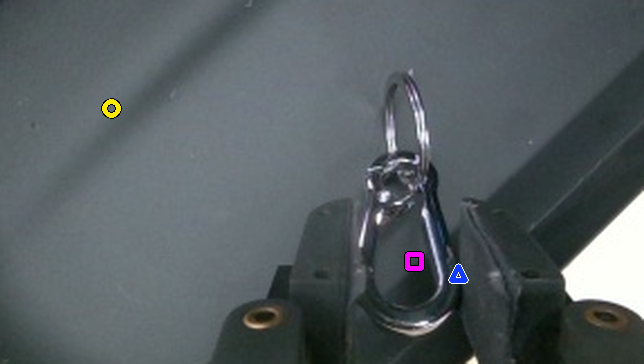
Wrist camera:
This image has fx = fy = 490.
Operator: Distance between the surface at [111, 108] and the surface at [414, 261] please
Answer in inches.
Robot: About 3.5 inches, straight-line.
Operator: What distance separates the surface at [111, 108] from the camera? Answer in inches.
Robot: The surface at [111, 108] sits about 5.4 inches away.
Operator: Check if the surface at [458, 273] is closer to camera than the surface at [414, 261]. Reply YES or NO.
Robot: YES
